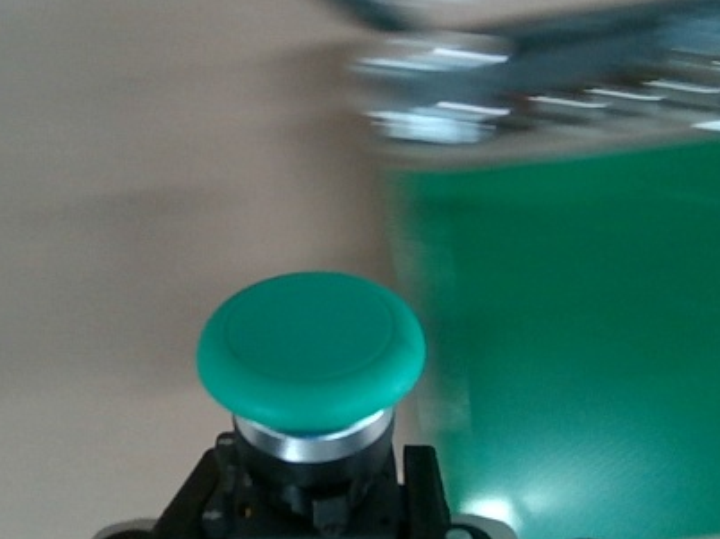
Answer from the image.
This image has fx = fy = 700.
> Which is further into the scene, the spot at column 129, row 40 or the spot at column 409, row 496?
The spot at column 129, row 40
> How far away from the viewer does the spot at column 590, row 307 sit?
19.1 cm
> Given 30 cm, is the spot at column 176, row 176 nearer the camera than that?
Yes
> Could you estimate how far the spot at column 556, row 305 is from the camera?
19.0 cm
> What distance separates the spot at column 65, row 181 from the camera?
23.2 cm
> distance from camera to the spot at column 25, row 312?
25.6 cm
